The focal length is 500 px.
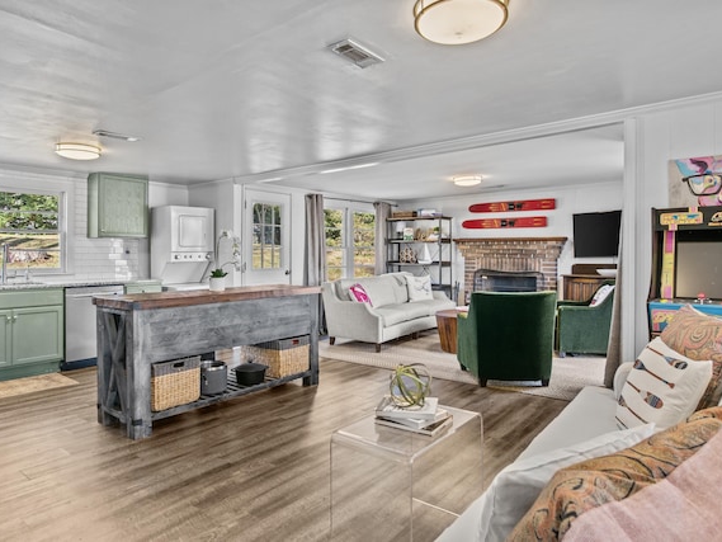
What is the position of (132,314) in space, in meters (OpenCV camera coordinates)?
(-1.58, 0.30, 3.42)

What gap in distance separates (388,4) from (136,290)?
200 inches

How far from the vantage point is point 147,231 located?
685cm

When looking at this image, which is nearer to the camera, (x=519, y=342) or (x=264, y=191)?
(x=519, y=342)

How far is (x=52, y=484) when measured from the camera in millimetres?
2742

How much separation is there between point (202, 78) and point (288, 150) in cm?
212

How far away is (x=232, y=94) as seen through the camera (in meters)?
3.43

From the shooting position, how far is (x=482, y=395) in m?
4.51

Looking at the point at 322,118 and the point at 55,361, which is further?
the point at 55,361

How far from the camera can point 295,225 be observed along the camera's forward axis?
8129 millimetres

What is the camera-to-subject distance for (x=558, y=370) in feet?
17.8

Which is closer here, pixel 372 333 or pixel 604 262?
pixel 372 333

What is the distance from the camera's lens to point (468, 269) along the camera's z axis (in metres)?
9.15

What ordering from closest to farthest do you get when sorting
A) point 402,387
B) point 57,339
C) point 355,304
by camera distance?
point 402,387, point 57,339, point 355,304

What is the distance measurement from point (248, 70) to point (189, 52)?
0.38 m

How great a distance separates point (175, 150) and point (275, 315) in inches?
82.5

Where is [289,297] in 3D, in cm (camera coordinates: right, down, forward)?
(-67, 25, 466)

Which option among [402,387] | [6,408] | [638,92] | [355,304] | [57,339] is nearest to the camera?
[402,387]

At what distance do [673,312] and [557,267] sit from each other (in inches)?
199

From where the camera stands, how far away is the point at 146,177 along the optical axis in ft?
21.9

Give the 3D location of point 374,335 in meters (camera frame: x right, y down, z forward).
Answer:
(0.18, 0.83, 6.42)

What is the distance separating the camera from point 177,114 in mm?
3881

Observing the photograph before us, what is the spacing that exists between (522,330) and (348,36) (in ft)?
10.1
